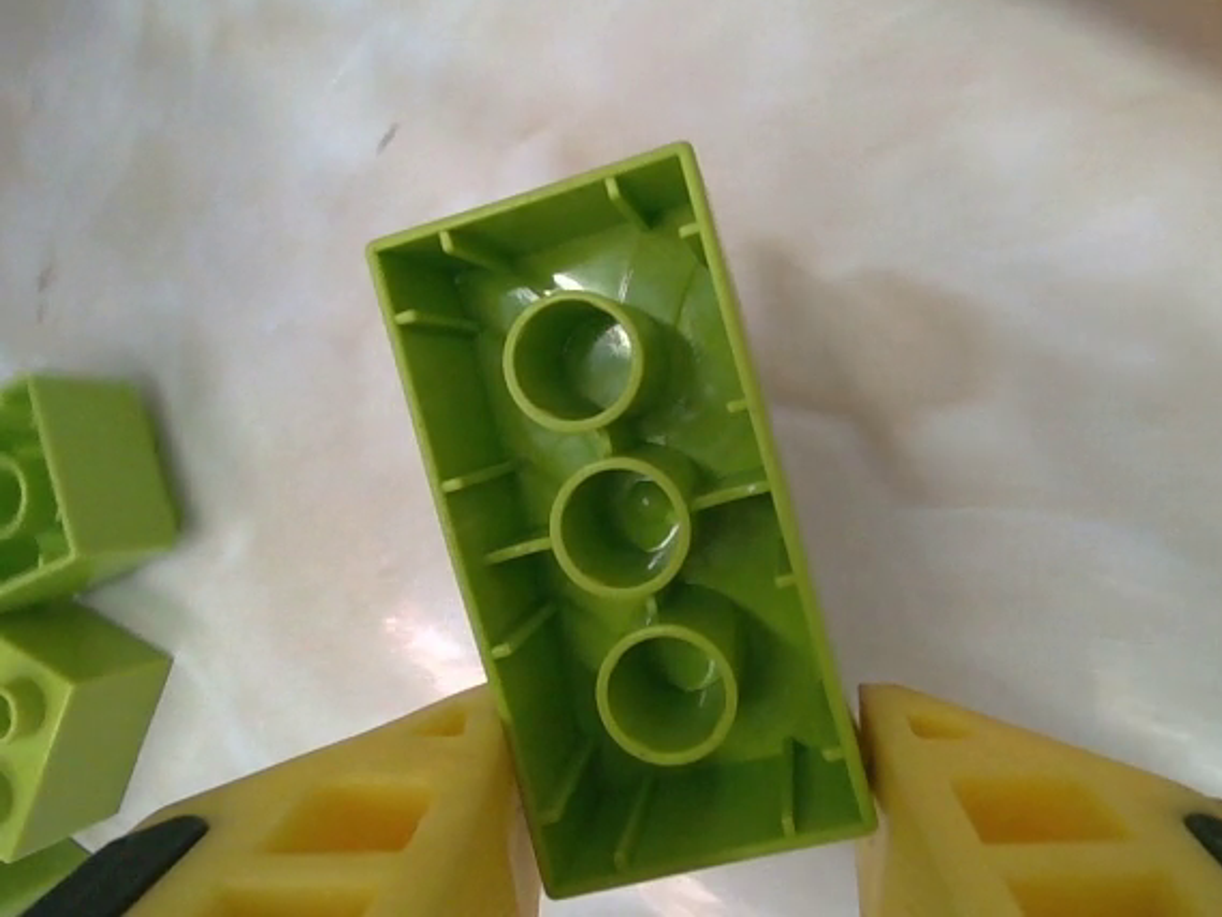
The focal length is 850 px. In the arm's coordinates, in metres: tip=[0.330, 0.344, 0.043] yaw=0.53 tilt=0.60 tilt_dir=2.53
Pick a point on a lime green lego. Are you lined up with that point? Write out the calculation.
Lime green lego: pixel (623, 510)
Where the gripper would land if it went straight down: (693, 729)
Gap right in the image ~ -0.006 m
Gap up in the image ~ 0.024 m
Image right, in the arm's axes = (cos(yaw), sin(yaw)) = (cos(0.53), sin(0.53)) = (0.863, 0.506)
Image up, in the arm's axes = (-sin(yaw), cos(yaw)) = (-0.506, 0.863)
Move = gap right * image right + gap up * image up = -0.006 * (0.863, 0.506) + 0.024 * (-0.506, 0.863) = (-0.017, 0.018) m
Goal = tip + move = (0.330, 0.344) + (-0.017, 0.018) = (0.313, 0.362) m
Length of the move = sqrt((-0.017)**2 + 0.018**2) = 0.025 m
Lined up (within 0.02 m)? 0.025 >= 0.02, so no
